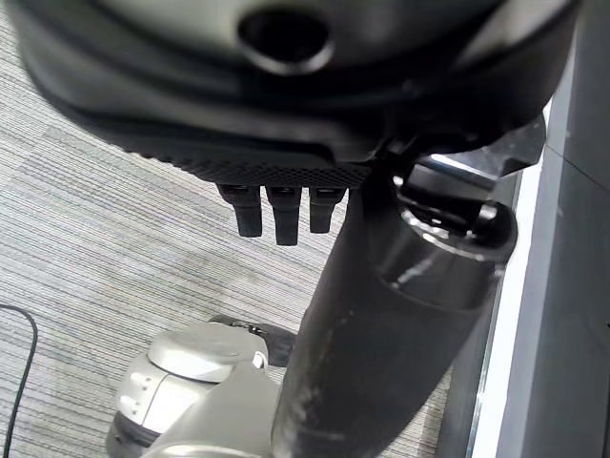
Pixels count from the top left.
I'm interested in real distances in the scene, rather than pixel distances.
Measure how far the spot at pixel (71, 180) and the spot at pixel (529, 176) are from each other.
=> 86.1 centimeters.
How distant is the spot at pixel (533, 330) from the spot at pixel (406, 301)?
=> 63.0 centimeters.
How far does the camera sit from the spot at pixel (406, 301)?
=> 6.5 centimeters.
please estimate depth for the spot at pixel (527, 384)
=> 51.5 centimeters.
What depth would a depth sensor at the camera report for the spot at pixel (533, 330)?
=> 54.1 centimeters.
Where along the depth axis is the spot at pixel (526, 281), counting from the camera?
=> 56.0 centimeters.
